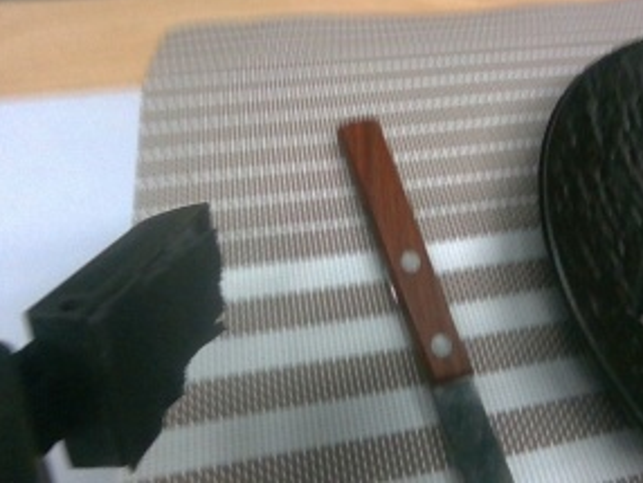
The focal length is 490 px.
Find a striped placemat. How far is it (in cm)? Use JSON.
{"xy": [304, 407], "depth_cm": 13.5}
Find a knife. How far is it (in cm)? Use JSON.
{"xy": [475, 454], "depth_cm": 12.9}
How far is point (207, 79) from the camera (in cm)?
20.1
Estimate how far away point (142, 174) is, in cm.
17.3
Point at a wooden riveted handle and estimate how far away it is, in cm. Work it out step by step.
Position in the image: (417, 286)
Endpoints: (384, 258), (424, 243)
Span in the image = sqrt((424 - 384)^2 + (258 - 243)^2) = 43 px
Real span: about 1.4 cm
Distance from the camera = focal length * real span / span in the image = 490 * 1.4 / 43 = 16.0 cm
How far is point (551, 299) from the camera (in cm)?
15.8
